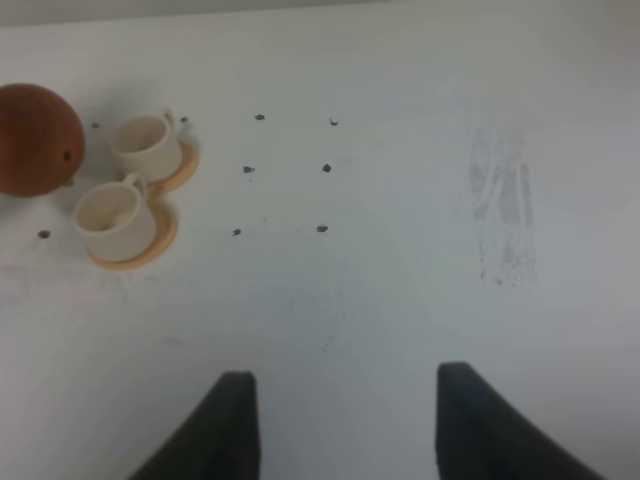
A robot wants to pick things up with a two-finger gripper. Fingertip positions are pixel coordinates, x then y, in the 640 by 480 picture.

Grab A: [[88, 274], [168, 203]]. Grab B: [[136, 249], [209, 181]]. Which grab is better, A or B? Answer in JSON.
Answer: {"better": "A", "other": "finger_hits_object"}

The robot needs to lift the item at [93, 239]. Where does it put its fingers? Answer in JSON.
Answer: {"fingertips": [[85, 260], [156, 188]]}

